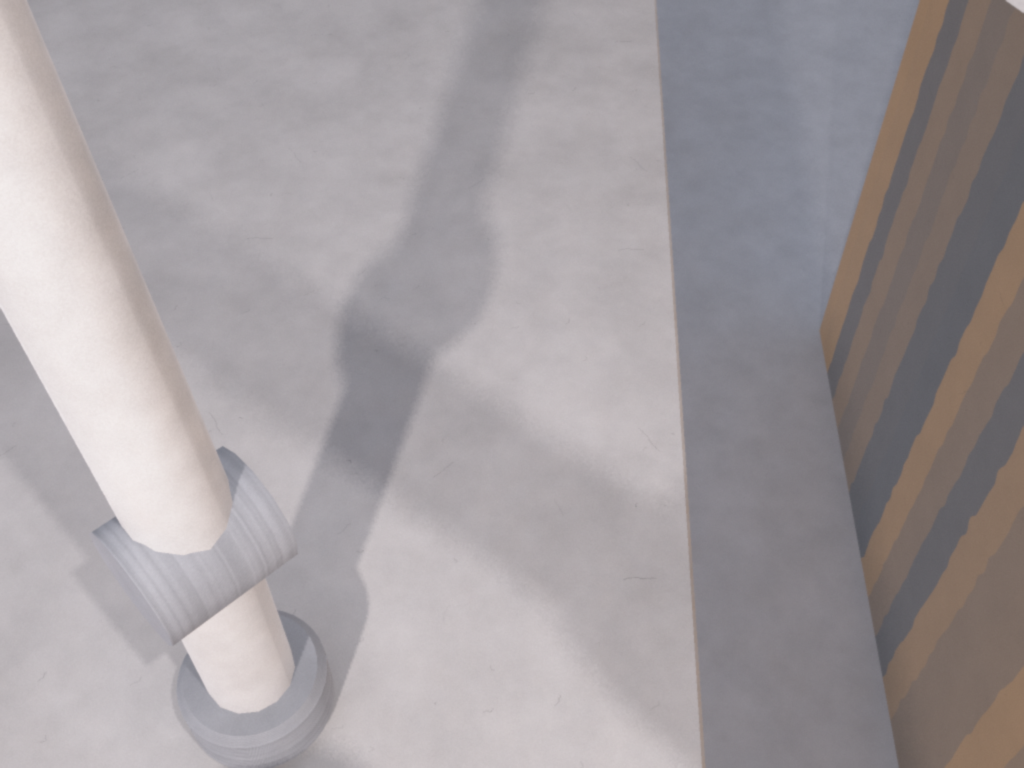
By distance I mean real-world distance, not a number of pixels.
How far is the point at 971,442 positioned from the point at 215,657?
808 millimetres

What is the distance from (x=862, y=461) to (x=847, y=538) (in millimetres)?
103

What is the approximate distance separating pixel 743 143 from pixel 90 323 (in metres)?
1.763

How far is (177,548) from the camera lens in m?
0.394

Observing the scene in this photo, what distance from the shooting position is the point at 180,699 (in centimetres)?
50.4

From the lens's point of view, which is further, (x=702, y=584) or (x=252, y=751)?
(x=702, y=584)

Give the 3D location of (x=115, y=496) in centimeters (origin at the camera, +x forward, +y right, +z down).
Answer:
(37.6, -13.8, 3.9)

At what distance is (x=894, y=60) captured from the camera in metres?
2.113

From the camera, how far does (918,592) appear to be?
3.815 feet

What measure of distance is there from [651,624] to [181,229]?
1.441 feet

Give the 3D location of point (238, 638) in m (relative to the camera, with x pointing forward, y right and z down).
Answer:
(0.448, -0.114, 0.106)

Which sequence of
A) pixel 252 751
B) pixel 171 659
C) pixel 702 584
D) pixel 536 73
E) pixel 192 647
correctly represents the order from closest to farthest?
1. pixel 192 647
2. pixel 252 751
3. pixel 171 659
4. pixel 536 73
5. pixel 702 584

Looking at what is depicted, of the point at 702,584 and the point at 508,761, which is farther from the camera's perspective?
the point at 702,584

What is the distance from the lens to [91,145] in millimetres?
833

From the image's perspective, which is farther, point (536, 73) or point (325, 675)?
point (536, 73)

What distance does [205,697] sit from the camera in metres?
0.502

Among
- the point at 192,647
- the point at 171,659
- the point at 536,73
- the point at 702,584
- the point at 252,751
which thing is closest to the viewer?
the point at 192,647

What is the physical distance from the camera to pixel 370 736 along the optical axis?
1.725 ft

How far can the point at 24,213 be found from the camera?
0.954ft

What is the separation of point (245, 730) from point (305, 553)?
0.396 feet

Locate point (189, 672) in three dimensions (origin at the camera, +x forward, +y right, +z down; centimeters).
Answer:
(51.1, -15.3, 13.7)

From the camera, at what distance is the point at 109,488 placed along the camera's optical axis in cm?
37.3

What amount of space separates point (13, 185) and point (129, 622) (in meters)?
0.340
